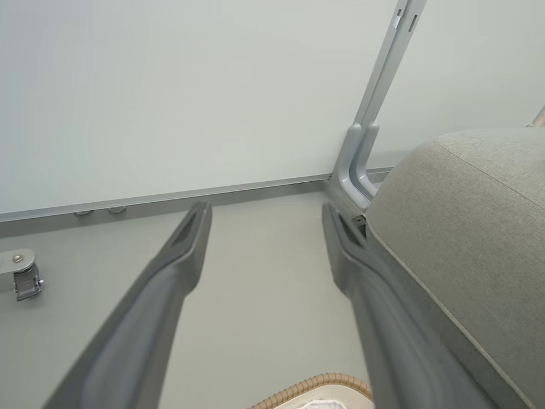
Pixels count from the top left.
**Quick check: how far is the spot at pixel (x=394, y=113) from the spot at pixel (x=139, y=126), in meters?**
~0.656 meters

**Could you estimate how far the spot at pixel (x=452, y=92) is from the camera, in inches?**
32.0 inches, roughly.

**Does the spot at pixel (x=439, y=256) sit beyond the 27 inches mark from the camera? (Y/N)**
N

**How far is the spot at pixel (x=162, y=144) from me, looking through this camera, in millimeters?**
I'd estimate 525 millimeters.

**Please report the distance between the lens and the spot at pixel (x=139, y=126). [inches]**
It's about 19.1 inches away.

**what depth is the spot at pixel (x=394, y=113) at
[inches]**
Depth: 30.3 inches.

